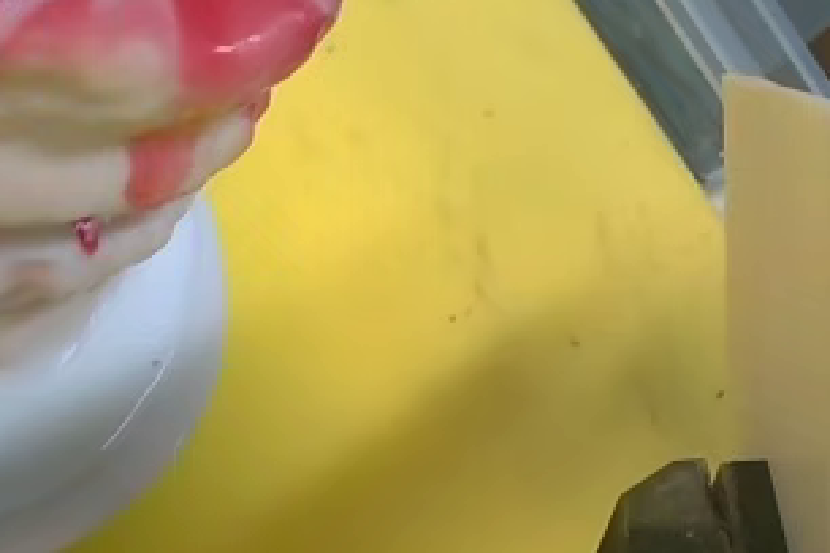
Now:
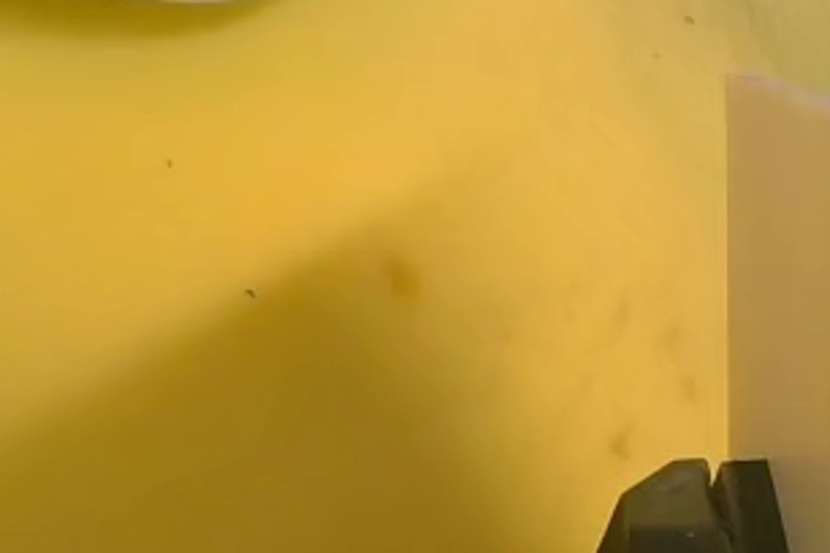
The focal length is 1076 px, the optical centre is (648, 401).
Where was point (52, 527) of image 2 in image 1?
out of view
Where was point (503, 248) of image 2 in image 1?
out of view
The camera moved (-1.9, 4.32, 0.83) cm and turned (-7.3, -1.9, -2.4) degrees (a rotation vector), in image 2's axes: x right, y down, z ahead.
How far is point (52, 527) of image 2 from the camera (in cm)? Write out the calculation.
Same point in image 1: out of view, so can't triangulate
Depth ≈ 9.1 cm
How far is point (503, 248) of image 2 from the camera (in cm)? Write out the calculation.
Same point in image 1: out of view, so can't triangulate
Depth ≈ 16.1 cm
